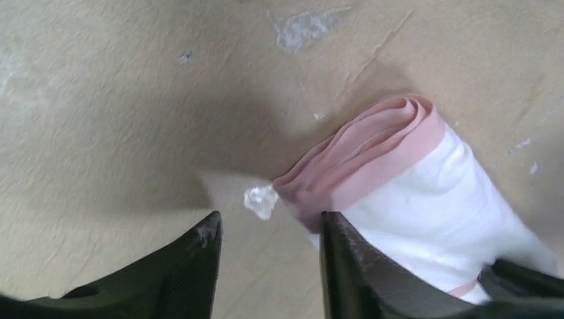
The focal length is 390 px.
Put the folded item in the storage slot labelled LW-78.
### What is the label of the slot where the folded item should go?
LW-78

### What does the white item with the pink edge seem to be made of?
Soft fabric

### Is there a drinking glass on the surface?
No, there isn't

### Give the depth of the rolled pink waistband seen at (367,150) relative to the camera. Use centimeters. Number only.
15.5

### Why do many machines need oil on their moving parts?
Oil reduces friction, so the parts move smoothly and wear out more slowly.

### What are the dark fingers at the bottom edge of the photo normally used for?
Gripping and picking things up

